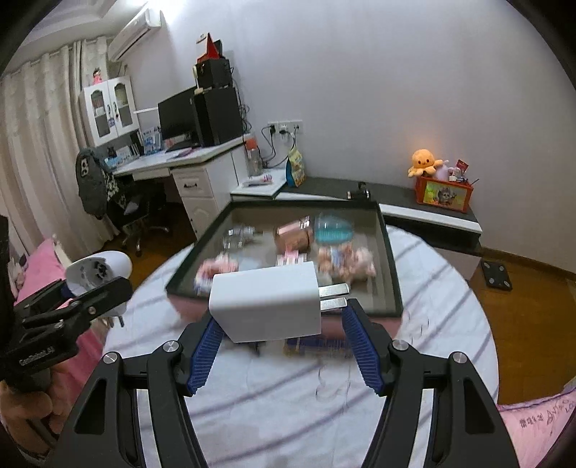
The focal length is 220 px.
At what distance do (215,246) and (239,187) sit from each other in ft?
3.506

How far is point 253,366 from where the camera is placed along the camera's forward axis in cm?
21.9

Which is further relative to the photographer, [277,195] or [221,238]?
[277,195]

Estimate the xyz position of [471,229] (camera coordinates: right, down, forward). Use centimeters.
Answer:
(93.6, -8.8, 81.1)

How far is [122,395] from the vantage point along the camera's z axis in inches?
1.87

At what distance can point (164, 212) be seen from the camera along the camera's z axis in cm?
223.9

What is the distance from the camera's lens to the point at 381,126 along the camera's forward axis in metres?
1.066

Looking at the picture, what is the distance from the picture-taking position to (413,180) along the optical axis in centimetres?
116.8

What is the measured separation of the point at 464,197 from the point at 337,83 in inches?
37.71

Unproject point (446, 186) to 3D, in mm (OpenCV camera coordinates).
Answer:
(853, -317, 905)

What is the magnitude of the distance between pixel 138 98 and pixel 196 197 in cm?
164.2

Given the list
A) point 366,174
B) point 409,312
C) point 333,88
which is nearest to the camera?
point 409,312

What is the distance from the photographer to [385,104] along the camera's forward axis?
0.976 metres

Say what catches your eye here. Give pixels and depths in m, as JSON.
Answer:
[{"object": "dark-rimmed tray", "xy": [388, 260], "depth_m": 0.261}, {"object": "housing", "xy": [104, 265], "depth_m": 0.128}, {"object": "orange plush octopus", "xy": [423, 162], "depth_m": 0.934}, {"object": "low dark bench", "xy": [425, 212], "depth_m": 0.960}, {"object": "white plug charger", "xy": [266, 302], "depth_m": 0.092}, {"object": "white desk", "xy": [187, 162], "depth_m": 1.105}]

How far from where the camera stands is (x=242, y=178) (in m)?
1.423

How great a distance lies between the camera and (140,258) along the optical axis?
1.641 meters

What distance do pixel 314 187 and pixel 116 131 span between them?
6.915 feet
